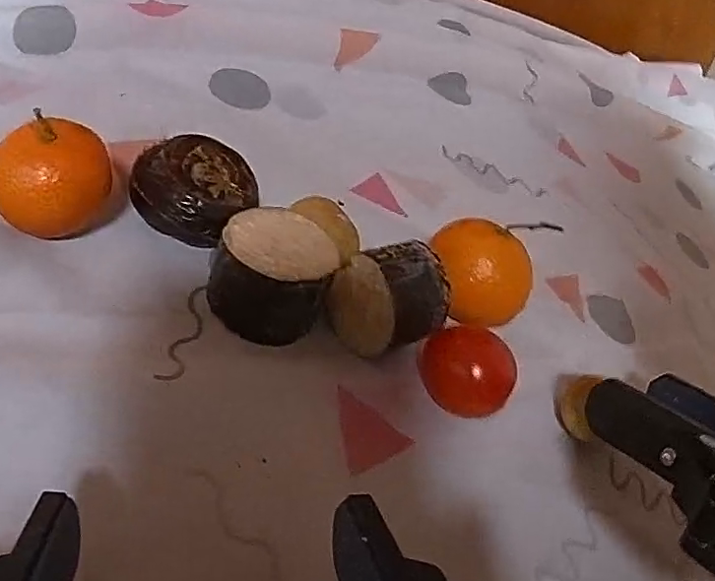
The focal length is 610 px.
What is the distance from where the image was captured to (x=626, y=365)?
0.24 metres

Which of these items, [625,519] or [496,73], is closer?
[625,519]

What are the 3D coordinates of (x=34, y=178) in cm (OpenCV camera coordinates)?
(-9.0, -3.4, 15.3)

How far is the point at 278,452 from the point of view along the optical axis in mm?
151

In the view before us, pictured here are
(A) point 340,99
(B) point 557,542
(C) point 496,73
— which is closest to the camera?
(B) point 557,542

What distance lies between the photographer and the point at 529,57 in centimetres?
47.1

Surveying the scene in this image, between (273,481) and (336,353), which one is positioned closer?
(273,481)

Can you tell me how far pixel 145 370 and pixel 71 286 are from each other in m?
0.04

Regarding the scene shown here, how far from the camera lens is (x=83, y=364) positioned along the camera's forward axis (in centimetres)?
14.4

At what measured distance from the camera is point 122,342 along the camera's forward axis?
0.507 feet

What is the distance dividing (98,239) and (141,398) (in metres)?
0.06

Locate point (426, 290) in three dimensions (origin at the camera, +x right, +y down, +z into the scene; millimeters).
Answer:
(21, 0, 178)

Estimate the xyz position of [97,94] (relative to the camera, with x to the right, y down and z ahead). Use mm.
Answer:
(-107, -87, 233)

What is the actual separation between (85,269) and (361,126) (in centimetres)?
17.0

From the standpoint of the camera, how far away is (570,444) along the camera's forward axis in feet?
0.65

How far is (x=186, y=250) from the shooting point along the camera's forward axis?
0.621ft

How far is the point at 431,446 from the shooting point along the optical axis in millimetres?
173

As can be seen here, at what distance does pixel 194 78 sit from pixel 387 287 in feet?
0.54

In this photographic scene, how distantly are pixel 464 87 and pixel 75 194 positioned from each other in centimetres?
26.5

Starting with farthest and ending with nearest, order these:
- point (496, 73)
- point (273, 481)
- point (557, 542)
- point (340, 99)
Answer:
point (496, 73) > point (340, 99) > point (557, 542) > point (273, 481)

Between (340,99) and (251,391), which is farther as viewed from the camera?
(340,99)

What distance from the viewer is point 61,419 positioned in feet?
0.43
